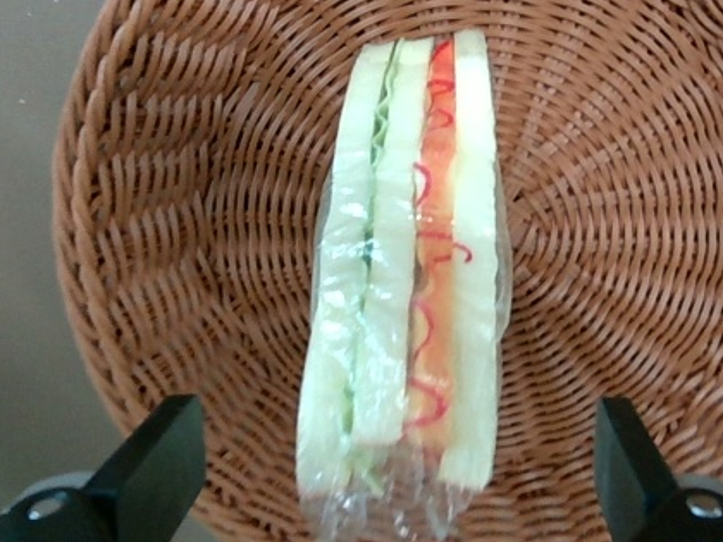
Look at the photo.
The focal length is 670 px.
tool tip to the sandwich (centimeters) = 3
